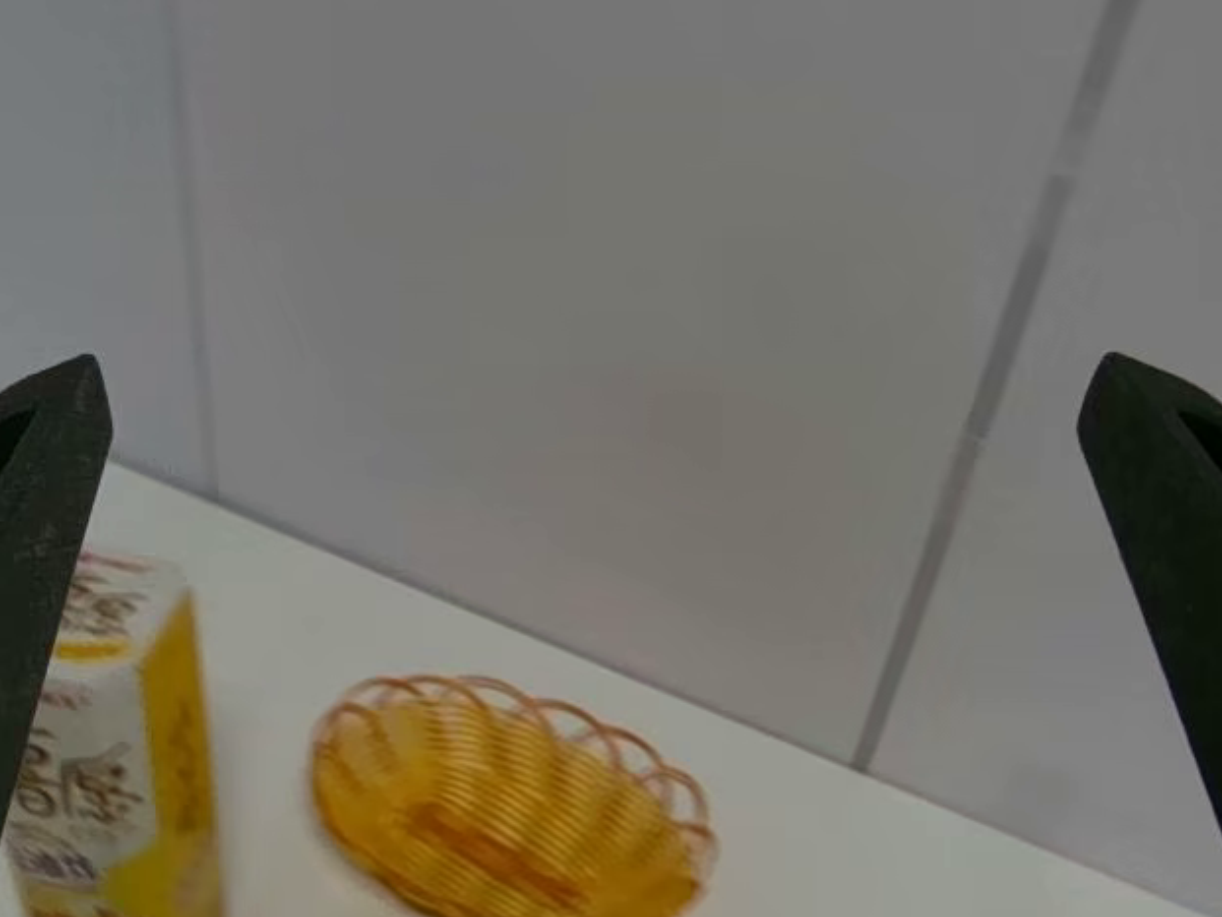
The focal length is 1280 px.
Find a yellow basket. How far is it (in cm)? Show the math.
Pixel: (500, 803)
Edge pixels: (312, 752), (703, 882)
Apparent size = sqrt((703 - 312)**2 + (882 - 752)**2) = 412 px
Actual size ~ 18.2 cm
Distance from the camera = focal length * actual size / apparent size = 1280 * 18.2 / 412 = 56.5 cm
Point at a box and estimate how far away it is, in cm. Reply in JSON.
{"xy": [117, 790], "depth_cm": 40.2}
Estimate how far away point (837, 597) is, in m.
0.586
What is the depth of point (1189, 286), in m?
0.446
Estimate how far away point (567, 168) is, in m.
0.539
